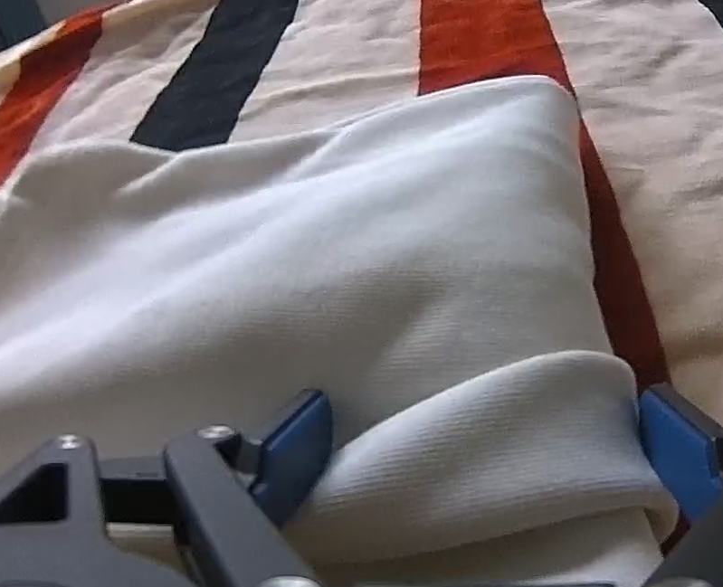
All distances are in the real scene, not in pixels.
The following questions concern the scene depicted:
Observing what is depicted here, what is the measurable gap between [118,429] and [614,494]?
0.113 meters

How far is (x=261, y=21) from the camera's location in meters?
0.545

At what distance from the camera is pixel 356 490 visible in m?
0.126

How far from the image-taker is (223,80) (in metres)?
0.471

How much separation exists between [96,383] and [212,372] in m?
0.032

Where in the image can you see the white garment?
(259,243)

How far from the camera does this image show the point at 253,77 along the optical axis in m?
0.460

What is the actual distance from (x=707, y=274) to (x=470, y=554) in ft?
0.457

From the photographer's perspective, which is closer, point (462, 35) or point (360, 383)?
point (360, 383)

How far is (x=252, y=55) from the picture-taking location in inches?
19.32

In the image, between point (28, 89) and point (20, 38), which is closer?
point (28, 89)

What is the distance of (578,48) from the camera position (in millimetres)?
364

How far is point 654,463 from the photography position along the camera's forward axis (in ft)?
0.383

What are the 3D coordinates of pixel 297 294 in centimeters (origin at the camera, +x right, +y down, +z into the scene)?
(-1.6, 0.0, 16.3)

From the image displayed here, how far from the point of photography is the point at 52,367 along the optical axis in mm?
166

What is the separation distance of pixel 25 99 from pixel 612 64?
508mm

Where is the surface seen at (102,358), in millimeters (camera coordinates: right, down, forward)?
(-67, 17, 163)

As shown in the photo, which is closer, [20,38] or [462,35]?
[462,35]
